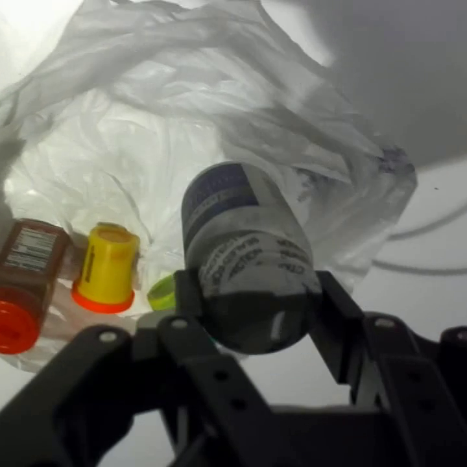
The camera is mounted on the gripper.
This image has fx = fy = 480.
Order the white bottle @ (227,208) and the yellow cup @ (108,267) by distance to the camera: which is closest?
The white bottle.
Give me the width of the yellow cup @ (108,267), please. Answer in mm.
42mm.
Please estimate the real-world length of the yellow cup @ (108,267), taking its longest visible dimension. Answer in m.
0.070m.
